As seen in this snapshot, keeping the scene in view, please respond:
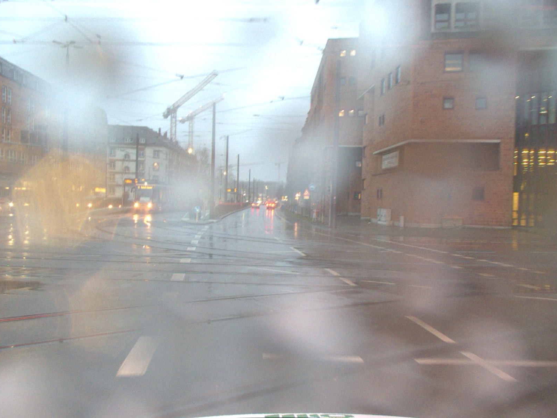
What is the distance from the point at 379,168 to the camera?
5434 cm

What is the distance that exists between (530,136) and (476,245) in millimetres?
8749

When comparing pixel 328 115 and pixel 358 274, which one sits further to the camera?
pixel 328 115

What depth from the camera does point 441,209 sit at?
1711 inches

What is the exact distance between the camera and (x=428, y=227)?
4370 centimetres

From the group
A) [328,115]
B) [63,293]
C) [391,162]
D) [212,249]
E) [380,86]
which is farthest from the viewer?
[328,115]

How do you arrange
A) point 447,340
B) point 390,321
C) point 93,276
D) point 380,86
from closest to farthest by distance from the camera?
point 447,340 → point 390,321 → point 93,276 → point 380,86

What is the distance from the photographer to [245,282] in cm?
1134

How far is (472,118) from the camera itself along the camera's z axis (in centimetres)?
4289

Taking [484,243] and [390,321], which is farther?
[484,243]

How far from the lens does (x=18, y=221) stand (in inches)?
1528

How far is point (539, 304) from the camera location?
9.10 meters

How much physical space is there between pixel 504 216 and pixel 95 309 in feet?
130

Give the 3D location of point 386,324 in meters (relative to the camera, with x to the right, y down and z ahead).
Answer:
(1.44, 1.45, 7.47)

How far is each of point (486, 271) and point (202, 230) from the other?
2530 cm

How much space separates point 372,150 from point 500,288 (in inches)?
1912

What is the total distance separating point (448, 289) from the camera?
1088 centimetres

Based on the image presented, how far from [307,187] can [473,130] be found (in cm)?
2852

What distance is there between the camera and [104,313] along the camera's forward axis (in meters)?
7.90

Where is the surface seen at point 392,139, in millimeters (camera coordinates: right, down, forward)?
(9975, -5778, 49251)

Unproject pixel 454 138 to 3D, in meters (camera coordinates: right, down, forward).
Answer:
(13.60, -5.18, 43.24)

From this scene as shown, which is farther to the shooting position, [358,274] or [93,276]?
[358,274]

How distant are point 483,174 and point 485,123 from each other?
371 centimetres
